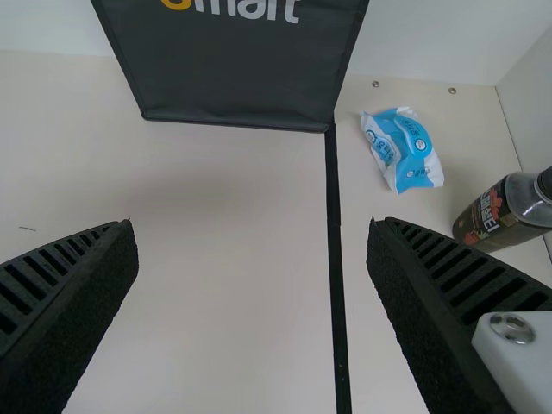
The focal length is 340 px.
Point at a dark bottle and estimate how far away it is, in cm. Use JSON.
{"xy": [504, 214], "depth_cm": 37.7}
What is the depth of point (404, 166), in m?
0.463
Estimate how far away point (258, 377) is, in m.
0.385
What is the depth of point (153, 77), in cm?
45.6
